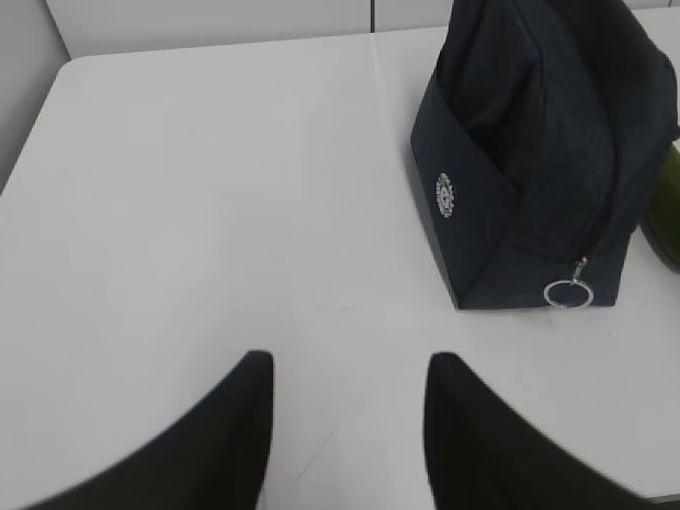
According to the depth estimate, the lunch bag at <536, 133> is 12 inches from the camera.
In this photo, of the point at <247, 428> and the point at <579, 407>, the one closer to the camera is the point at <247, 428>.
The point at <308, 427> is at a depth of 14 inches.
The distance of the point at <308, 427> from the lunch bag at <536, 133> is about 9 inches.
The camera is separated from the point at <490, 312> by 16 inches.
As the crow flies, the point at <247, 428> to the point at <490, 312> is 14 inches.
